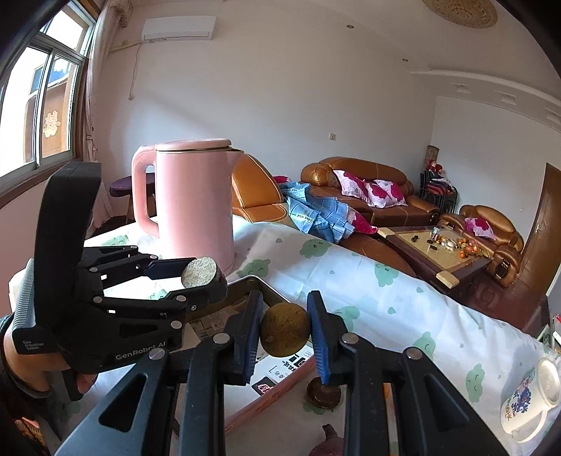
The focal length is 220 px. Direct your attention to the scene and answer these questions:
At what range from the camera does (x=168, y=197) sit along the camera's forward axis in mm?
281

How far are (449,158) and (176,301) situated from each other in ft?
15.382

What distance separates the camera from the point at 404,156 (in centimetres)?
319.6

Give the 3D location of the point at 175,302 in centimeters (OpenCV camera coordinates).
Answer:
(-7.4, 4.2, 13.1)

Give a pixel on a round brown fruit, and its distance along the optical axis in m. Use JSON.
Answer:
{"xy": [285, 330], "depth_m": 0.097}

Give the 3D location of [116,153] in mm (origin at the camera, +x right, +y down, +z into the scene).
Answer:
(-1799, -959, 1663)

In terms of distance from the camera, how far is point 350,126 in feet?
8.588

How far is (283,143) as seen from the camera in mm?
2419

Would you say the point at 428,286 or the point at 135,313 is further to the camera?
the point at 428,286

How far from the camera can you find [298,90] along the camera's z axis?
2154 millimetres

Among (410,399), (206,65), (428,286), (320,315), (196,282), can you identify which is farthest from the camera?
(206,65)

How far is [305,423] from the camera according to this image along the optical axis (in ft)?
0.535

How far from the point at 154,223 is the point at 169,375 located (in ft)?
1.200

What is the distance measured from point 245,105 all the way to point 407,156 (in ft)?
9.713

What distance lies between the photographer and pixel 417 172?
3.502 meters

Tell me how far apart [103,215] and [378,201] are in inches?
121.79

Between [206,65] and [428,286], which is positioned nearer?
[428,286]

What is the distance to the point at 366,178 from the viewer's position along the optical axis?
266.9 cm
